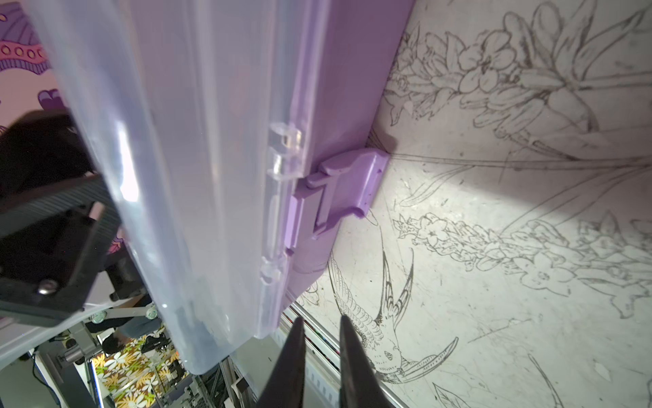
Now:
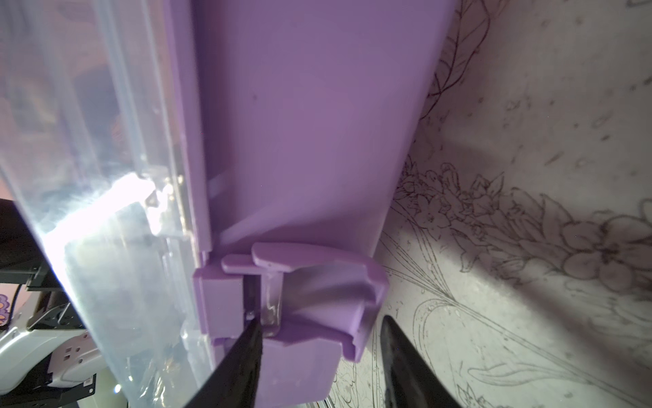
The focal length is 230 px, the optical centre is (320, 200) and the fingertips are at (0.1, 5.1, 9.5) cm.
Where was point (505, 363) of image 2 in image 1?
[424, 182]
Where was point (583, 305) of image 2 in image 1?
[470, 111]
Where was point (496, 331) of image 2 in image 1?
[418, 162]
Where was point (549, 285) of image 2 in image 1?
[450, 106]
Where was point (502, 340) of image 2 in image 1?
[422, 167]
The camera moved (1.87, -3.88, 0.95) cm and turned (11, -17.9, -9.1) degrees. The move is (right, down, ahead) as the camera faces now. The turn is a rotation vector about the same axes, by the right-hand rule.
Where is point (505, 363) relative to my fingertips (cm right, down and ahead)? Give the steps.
In image 1: (424, 182)
Lens distortion: small, but non-square pixels can throw off triangulation
Depth ≈ 9.9 cm
Right of the camera ≈ 8.0 cm
Down from the camera ≈ 6.6 cm
From the fingertips = (right, down, depth) - fingertips = (8.0, 6.6, 9.9) - (0.1, 5.1, 9.5) = (7.9, 1.5, 0.4) cm
Between the fingers? no
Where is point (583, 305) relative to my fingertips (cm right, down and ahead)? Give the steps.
In image 1: (470, 111)
Lens distortion: small, but non-square pixels can throw off triangulation
Depth ≈ 7.7 cm
Right of the camera ≈ 8.8 cm
Down from the camera ≈ 3.3 cm
From the fingertips = (right, down, depth) - fingertips = (8.8, 3.3, 7.7) - (0.1, 5.1, 9.5) = (8.7, -1.8, -1.8) cm
Between the fingers? no
